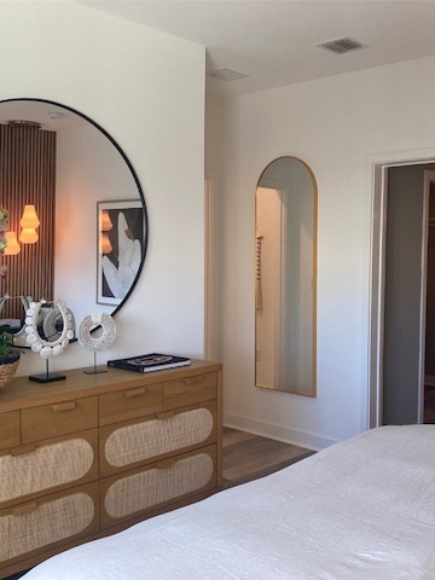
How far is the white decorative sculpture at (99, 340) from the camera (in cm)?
303.9
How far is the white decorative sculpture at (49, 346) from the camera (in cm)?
282.6
